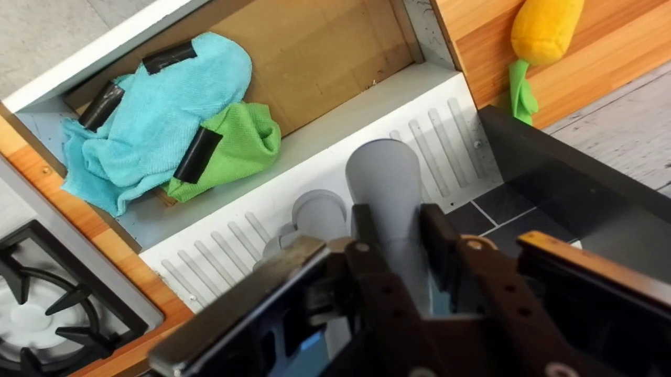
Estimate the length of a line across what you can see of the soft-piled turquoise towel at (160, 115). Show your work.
True size ≈ 19.4 cm
Opposite edges: (65, 190), (244, 50)
Size in pixels = √((244 − 65)² + (190 − 50)²) = 227 px
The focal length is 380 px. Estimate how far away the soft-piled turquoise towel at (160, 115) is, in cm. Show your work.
Distance from the camera = focal length × true size / size in pixels = 380 × 19.4 / 227 = 32.5 cm
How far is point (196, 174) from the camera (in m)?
0.336
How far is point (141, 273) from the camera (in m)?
0.368
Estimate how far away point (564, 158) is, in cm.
24.0
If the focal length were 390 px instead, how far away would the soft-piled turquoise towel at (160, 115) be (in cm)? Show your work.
Distance from the camera = focal length × true size / size in pixels = 390 × 19.4 / 227 = 33.3 cm
